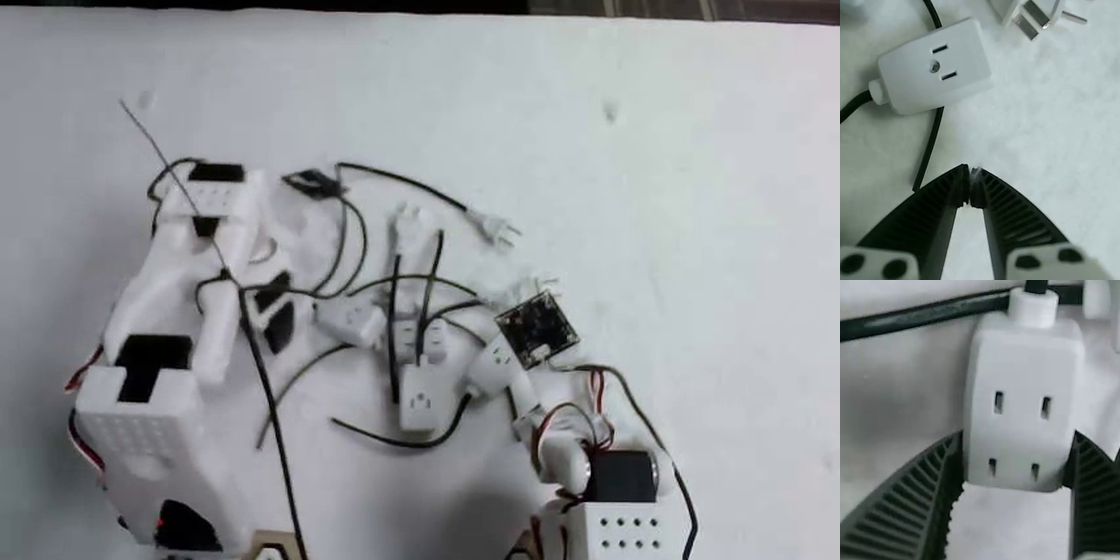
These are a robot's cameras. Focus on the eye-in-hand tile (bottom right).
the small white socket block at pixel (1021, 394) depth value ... 10.7 cm
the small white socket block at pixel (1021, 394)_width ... 3.1 cm
